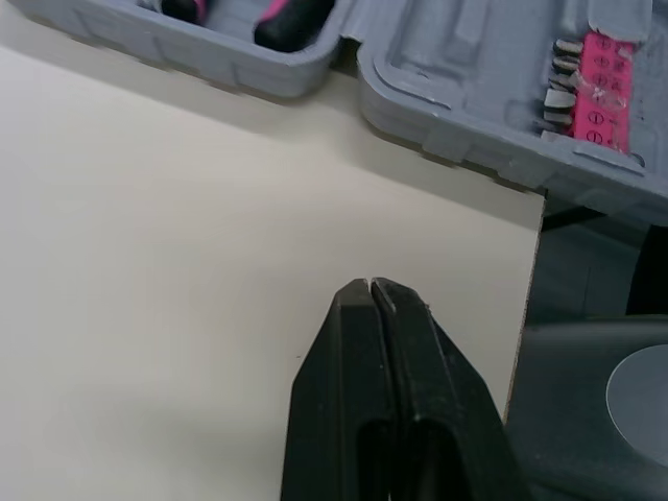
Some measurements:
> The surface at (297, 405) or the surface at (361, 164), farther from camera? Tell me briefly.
The surface at (361, 164), it's more distant.
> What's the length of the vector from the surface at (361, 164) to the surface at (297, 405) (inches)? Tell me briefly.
Estimated: 3.3 in.
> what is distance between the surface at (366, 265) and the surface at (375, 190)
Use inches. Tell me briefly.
Looks like 1.0 in.
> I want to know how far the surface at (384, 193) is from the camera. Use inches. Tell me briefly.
It's 5.0 in away.
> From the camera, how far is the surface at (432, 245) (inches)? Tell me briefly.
Looks like 4.8 in.
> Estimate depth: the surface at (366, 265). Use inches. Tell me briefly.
Approximately 4.7 in.
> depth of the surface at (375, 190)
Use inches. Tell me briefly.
About 5.0 in.
